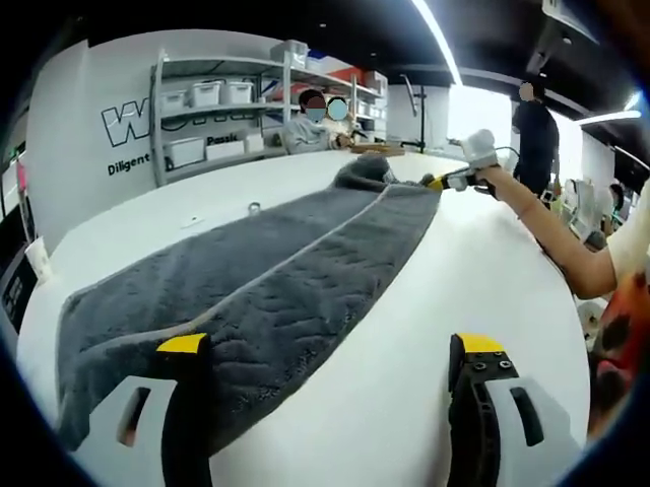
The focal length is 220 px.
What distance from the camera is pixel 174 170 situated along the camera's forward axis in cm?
153.0

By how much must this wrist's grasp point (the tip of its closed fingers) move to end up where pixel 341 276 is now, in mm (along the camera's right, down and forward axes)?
(14, -21, 61)

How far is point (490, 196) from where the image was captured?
1.686 ft

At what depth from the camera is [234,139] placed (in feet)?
7.869

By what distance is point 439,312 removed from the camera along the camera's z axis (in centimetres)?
15.5

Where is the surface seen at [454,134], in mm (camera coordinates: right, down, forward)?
(3223, -2779, 4317)

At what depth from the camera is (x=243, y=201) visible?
41.2 cm

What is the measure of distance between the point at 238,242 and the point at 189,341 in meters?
0.171

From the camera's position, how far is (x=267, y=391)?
0.096m

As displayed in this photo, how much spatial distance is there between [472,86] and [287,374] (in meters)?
6.314

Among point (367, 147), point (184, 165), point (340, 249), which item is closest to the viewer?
point (340, 249)

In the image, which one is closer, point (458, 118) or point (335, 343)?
point (335, 343)

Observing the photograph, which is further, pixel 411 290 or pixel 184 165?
pixel 184 165

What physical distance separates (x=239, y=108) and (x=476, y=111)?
5352 millimetres

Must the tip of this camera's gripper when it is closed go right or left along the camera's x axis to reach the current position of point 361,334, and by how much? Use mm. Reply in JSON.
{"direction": "right", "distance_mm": 26}

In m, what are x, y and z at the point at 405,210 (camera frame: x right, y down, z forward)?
(0.126, -0.053, 0.335)

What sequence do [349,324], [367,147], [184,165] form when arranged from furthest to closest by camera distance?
1. [184,165]
2. [367,147]
3. [349,324]

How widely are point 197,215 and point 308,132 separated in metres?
1.503

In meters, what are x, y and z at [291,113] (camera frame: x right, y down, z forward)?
(-0.530, -1.881, 2.686)

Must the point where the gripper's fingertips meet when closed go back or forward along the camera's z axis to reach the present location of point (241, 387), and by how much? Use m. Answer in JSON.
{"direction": "back", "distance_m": 0.030}

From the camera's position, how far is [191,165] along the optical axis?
1.673 meters

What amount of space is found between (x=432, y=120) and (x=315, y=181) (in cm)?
573.5

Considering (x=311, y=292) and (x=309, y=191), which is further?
(x=309, y=191)

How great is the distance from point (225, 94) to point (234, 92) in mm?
91

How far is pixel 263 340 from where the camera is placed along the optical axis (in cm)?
12.5

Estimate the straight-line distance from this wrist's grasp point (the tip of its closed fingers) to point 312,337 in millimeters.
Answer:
16

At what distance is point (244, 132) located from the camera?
2295 millimetres
